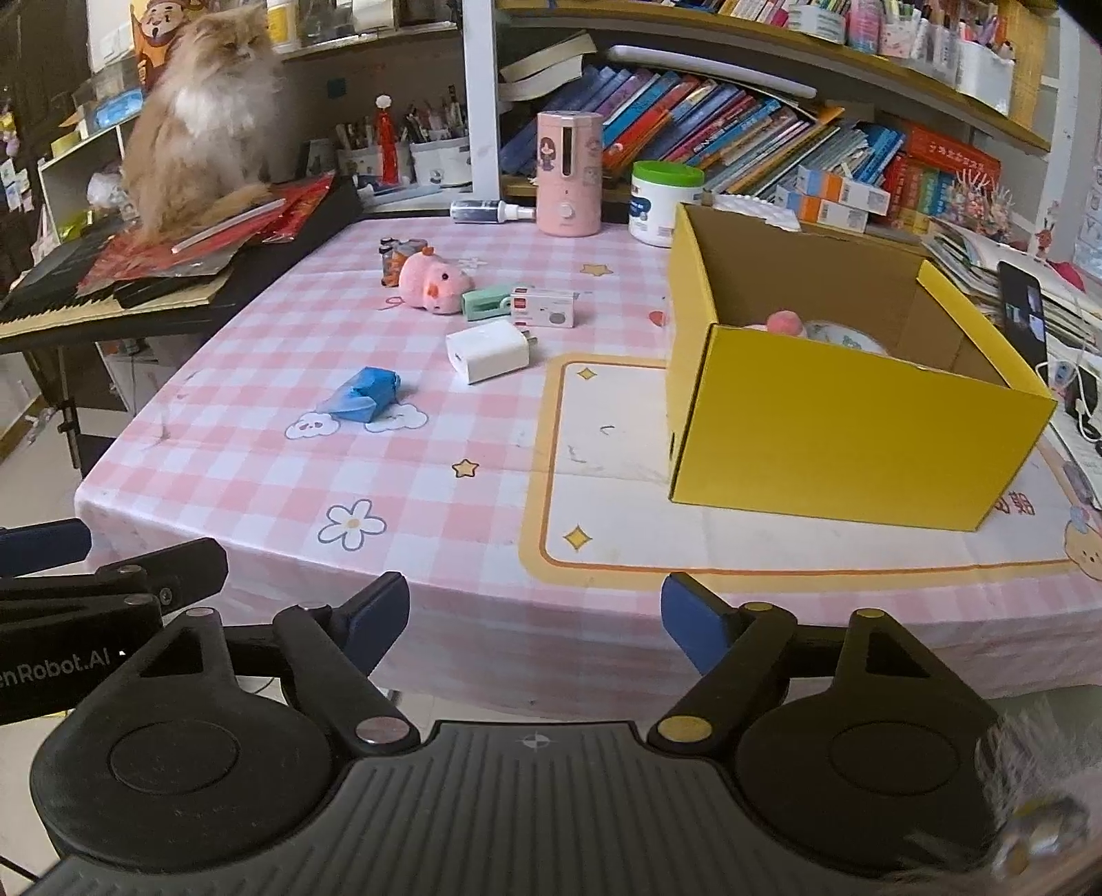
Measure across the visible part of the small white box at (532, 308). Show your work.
Real span ≈ 5.8 cm
Opposite edges: (508, 307), (575, 312)
Apparent span = √((575 - 508)² + (312 - 307)²) = 67 px
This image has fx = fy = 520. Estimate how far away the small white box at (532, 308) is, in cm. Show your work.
Depth = focal length × real span / apparent span = 520 × 5.8 / 67 = 45.0 cm
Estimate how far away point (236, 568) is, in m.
0.283
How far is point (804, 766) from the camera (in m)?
0.046
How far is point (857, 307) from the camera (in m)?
0.382
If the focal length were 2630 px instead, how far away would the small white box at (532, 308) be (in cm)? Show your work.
Depth = focal length × real span / apparent span = 2630 × 5.8 / 67 = 227.7 cm
